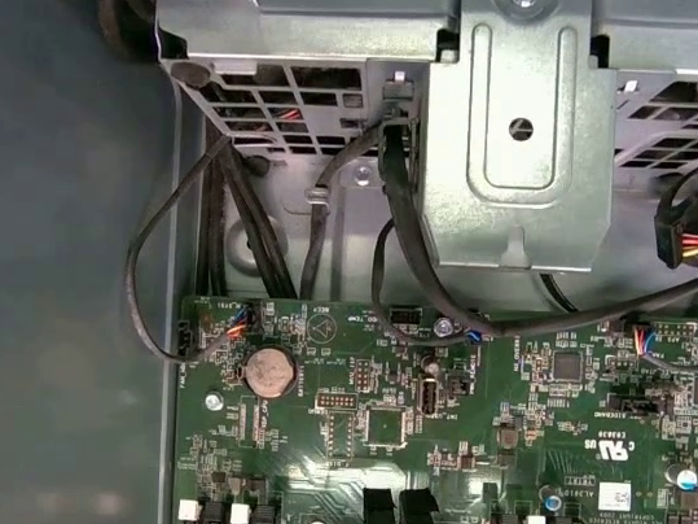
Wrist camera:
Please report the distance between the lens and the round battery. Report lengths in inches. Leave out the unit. 8.2
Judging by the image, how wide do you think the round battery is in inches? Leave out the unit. 0.9
